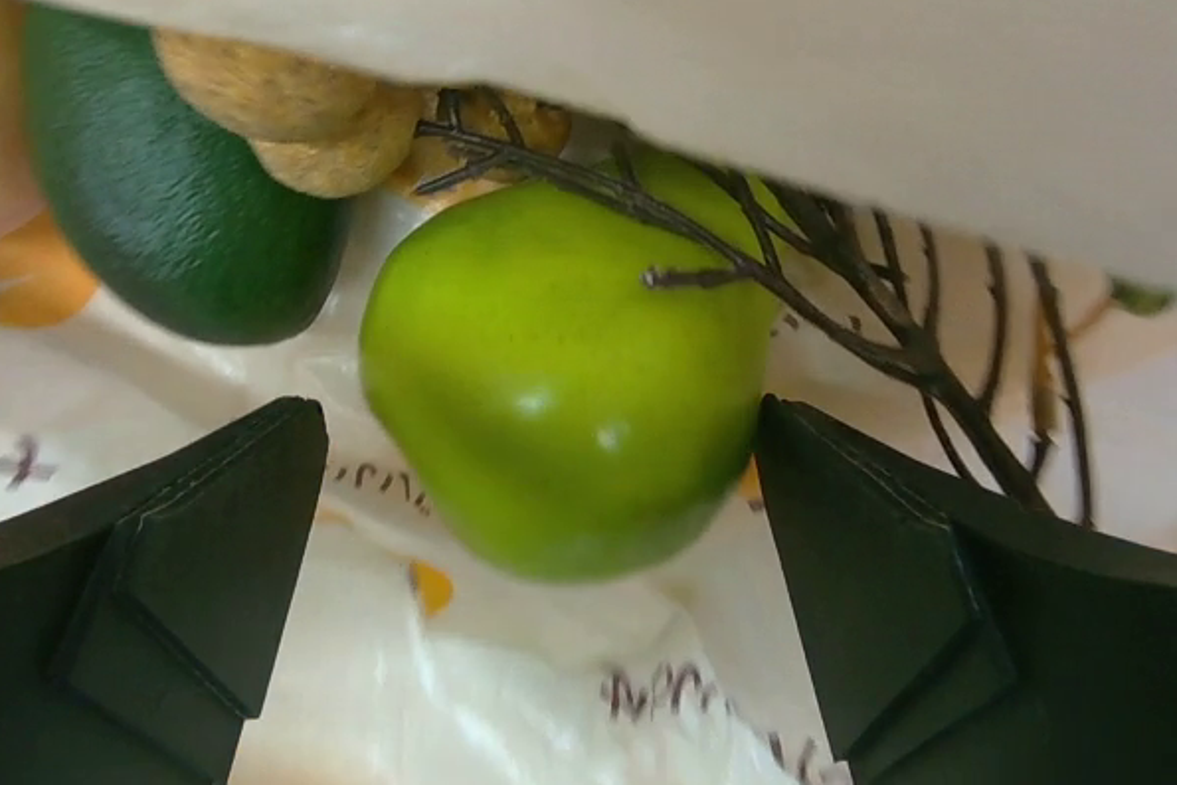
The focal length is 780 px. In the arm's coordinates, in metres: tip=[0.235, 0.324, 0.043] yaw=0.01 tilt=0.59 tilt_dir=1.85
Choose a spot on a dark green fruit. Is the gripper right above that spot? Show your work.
Dark green fruit: pixel (157, 192)
Spot straight below the gripper: (524, 405)
Error right in the image: about -0.061 m
Error up in the image: about 0.042 m
Image right, in the arm's axes = (cos(yaw), sin(yaw)) = (cos(0.01), sin(0.01)) = (1.000, 0.010)
Image up, in the arm's axes = (-sin(yaw), cos(yaw)) = (-0.010, 1.000)
Move = error right * image right + error up * image up = -0.061 * (1.000, 0.010) + 0.042 * (-0.010, 1.000) = (-0.061, 0.041) m
Target = tip + move = (0.235, 0.324) + (-0.061, 0.041) = (0.174, 0.365) m
Length of the move = sqrt((-0.061)^2 + 0.041^2) = 0.073 m
Lined up (within 0.02 m)? 0.073 >= 0.02, so no
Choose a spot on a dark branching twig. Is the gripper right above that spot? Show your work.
Dark branching twig: pixel (920, 354)
Spot straight below the gripper: (524, 405)
Error right in the image: about 0.068 m
Error up in the image: about 0.016 m
Image right, in the arm's axes = (cos(yaw), sin(yaw)) = (cos(0.01), sin(0.01)) = (1.000, 0.010)
Image up, in the arm's axes = (-sin(yaw), cos(yaw)) = (-0.010, 1.000)
Move = error right * image right + error up * image up = 0.068 * (1.000, 0.010) + 0.016 * (-0.010, 1.000) = (0.068, 0.017) m
Target = tip + move = (0.235, 0.324) + (0.068, 0.017) = (0.303, 0.341) m
Length of the move = sqrt(0.068^2 + 0.017^2) = 0.070 m
Lined up (within 0.02 m)? 0.070 >= 0.02, so no
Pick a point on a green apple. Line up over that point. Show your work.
Green apple: pixel (554, 378)
Spot straight below the gripper: (524, 405)
Error right in the image: about 0.010 m
Error up in the image: about 0.016 m
Image right, in the arm's axes = (cos(yaw), sin(yaw)) = (cos(0.01), sin(0.01)) = (1.000, 0.010)
Image up, in the arm's axes = (-sin(yaw), cos(yaw)) = (-0.010, 1.000)
Move = error right * image right + error up * image up = 0.010 * (1.000, 0.010) + 0.016 * (-0.010, 1.000) = (0.010, 0.016) m
Target = tip + move = (0.235, 0.324) + (0.010, 0.016) = (0.245, 0.340) m
Length of the move = sqrt(0.010^2 + 0.016^2) = 0.019 m
Lined up to begin with (within 0.02 m)? 0.019 < 0.02, so yes
